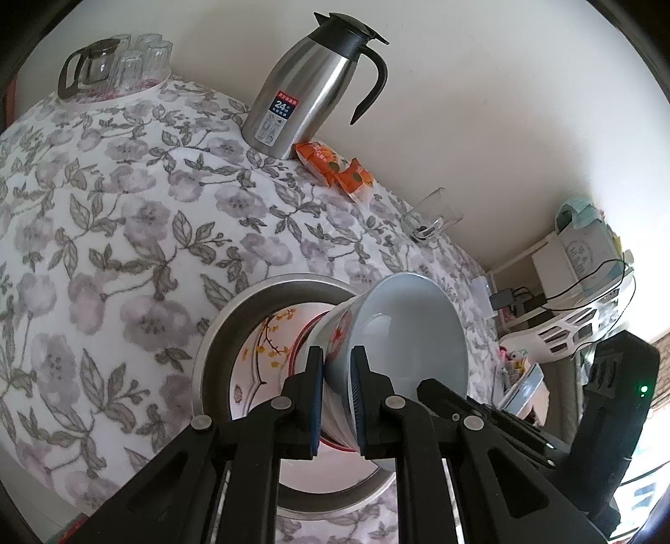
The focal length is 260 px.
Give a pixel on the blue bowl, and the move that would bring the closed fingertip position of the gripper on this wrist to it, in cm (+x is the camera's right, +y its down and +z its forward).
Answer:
(409, 334), offset (5.4, -0.2, 4.5)

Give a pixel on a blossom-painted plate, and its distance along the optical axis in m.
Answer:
[267,347], 0.220 m

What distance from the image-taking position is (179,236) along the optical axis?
0.821 ft

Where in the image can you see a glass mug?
(431, 217)

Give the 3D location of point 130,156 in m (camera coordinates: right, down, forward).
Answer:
(-0.284, -0.183, 0.239)

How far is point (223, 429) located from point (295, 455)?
2.5cm

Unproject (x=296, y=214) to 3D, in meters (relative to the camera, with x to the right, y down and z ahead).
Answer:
(-0.055, -0.108, 0.366)

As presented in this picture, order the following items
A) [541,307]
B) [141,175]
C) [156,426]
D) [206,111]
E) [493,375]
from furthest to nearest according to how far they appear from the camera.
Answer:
[541,307], [493,375], [206,111], [141,175], [156,426]

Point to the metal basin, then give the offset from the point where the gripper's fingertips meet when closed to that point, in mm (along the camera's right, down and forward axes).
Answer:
[218, 334], offset (-88, 1, 50)

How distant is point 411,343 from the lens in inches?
6.95

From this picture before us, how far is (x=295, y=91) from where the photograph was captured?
29.4 cm

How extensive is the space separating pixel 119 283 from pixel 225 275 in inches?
4.74

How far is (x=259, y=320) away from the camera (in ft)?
0.680

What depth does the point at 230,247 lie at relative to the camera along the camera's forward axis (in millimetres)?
280

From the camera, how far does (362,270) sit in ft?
1.294

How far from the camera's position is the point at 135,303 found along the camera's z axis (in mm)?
197

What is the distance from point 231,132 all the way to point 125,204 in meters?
0.237

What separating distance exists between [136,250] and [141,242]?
11 mm

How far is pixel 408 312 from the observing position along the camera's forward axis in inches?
6.67

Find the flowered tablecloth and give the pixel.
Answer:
(104, 209)

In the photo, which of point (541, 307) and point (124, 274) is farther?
point (541, 307)

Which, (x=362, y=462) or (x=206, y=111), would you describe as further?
(x=206, y=111)
